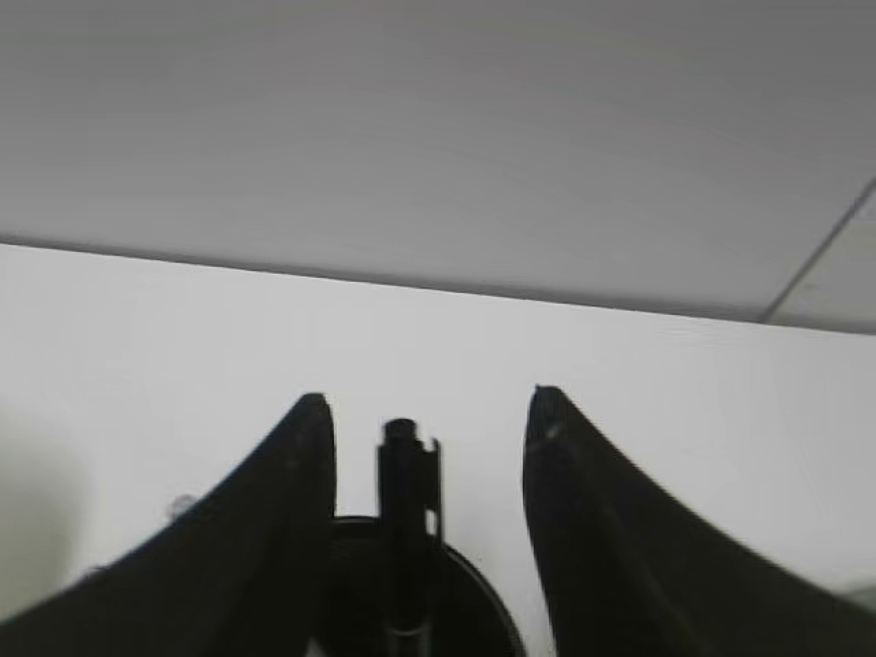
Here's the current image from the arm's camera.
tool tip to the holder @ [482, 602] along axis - 0.009 m
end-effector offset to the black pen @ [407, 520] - left: 0.006 m / down: 0.029 m / forward: 0.013 m
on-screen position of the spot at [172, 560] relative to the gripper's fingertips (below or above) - below
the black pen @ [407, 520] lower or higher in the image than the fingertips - lower
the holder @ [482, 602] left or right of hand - right
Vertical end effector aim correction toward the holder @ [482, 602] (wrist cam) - down
